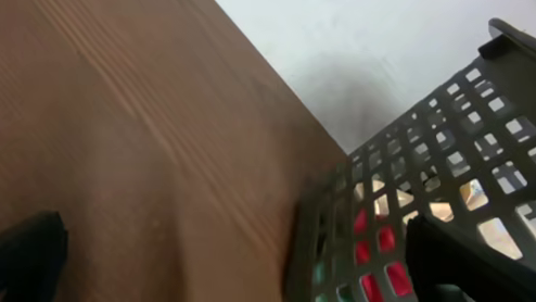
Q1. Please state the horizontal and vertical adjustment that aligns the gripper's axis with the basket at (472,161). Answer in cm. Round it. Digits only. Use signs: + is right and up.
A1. [17, -7]

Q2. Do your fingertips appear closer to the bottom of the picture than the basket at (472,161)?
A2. yes

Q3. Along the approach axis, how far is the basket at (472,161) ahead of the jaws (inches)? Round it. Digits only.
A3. 5

